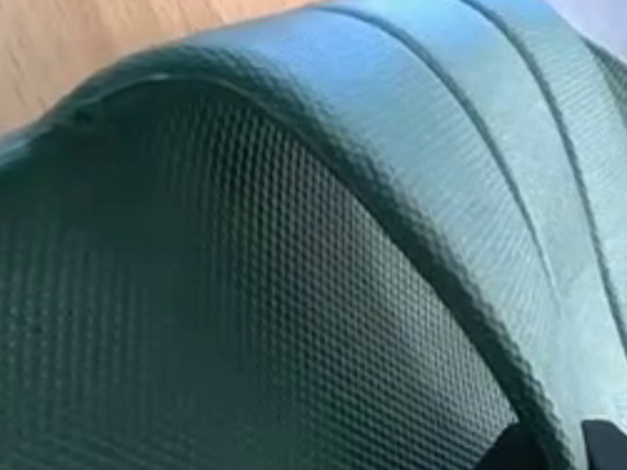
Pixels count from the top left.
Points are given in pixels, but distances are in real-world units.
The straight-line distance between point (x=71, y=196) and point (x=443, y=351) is 6 cm.
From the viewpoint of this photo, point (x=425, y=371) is 13 cm away.
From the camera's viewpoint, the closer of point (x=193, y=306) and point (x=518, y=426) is point (x=518, y=426).
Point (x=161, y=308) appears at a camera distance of 13 cm.
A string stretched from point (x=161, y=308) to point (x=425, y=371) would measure 4 cm.
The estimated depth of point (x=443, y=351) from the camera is 14 cm.
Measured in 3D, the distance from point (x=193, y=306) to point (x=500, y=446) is 6 cm.
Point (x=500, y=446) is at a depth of 9 cm.
